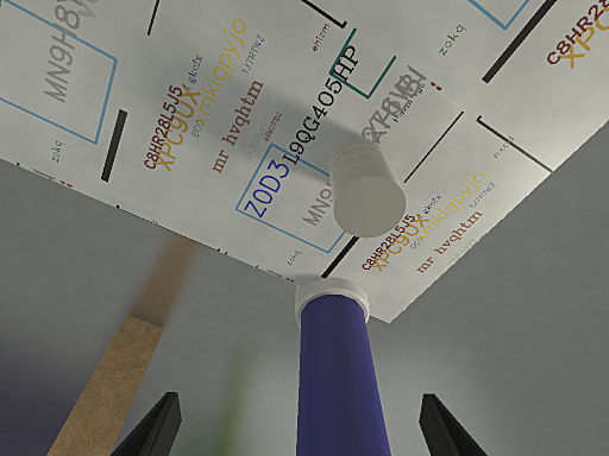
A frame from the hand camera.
Question: Camera-to-spot at (353, 252) range? Use mm.
Answer: It's about 383 millimetres away.

Question: Which is nearer in depth, the spot at (512, 387) or the spot at (30, 37)?
Answer: The spot at (30, 37) is the nearer one.

Question: In this picture, how far from the camera is the cylinder at pixel (364, 189)? Use mm.
Answer: It's about 251 millimetres away.

Question: what's the real distance the spot at (495, 4) to the cylinder at pixel (364, 189)
Use mm.
Answer: Straight line: 166 millimetres.

Question: Can you tell me whether the spot at (437, 360) or the spot at (318, 245) is closer to the camera?
Answer: It looks like the spot at (318, 245) is nearer.

Question: What is the distance between the spot at (11, 420) and the spot at (318, 245), measured point to point? Use mm.
Answer: Somewhere around 2457 millimetres.

Question: How far is the spot at (11, 420) from where the picture was taken? Use mm.
Answer: Maybe 1895 millimetres.

Question: Between the spot at (30, 37) and the spot at (437, 360), how far is it? Use mm.
Answer: It's about 1694 millimetres.

